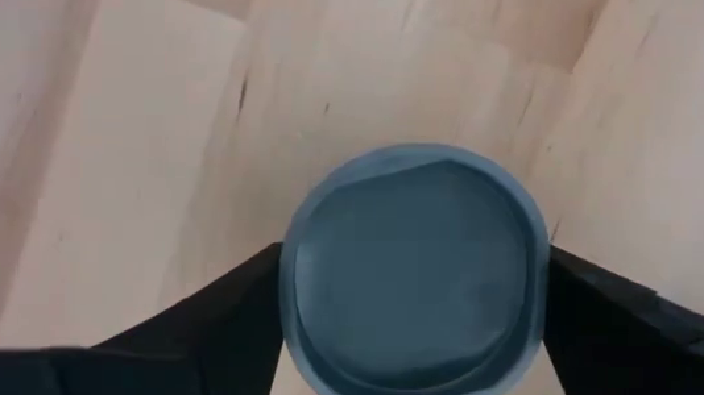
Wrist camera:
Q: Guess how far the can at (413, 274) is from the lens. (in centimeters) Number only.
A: 10.4
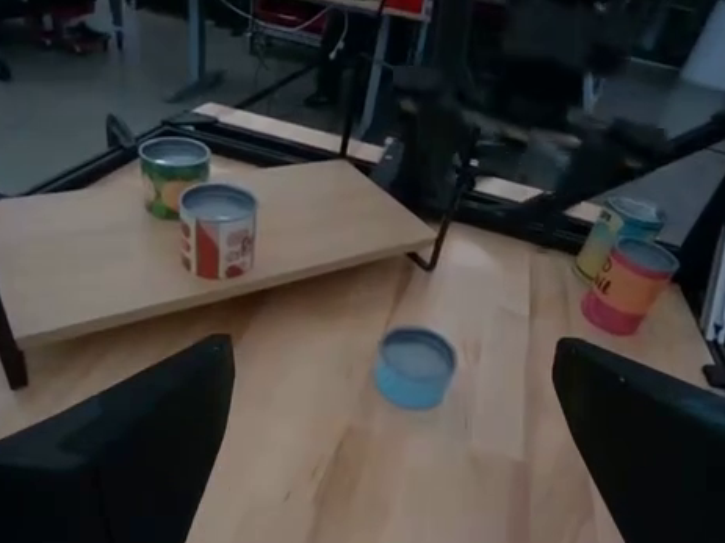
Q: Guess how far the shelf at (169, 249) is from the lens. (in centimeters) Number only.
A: 44.4
